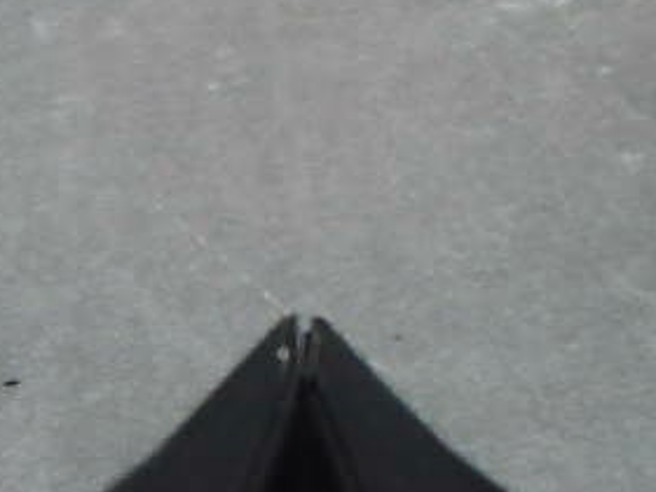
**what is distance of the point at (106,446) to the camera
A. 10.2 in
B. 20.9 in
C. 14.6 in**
A. 10.2 in

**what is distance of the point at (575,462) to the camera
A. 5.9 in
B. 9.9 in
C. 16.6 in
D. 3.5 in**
B. 9.9 in

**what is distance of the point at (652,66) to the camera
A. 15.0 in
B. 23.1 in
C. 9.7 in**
A. 15.0 in

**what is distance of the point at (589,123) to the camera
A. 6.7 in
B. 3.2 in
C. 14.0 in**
C. 14.0 in

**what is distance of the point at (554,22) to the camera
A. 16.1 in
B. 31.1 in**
A. 16.1 in

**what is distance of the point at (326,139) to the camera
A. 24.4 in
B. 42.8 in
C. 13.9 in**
C. 13.9 in

